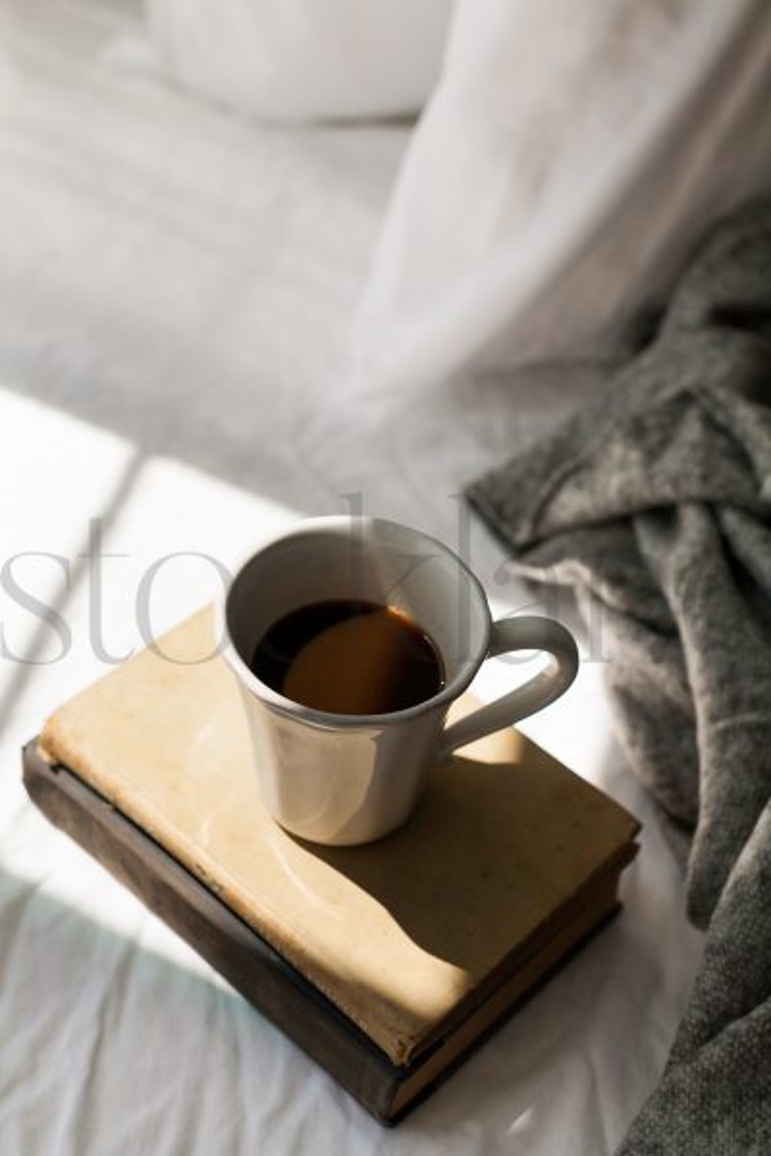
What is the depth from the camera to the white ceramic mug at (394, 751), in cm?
51.3
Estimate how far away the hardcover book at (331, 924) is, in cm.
54.2
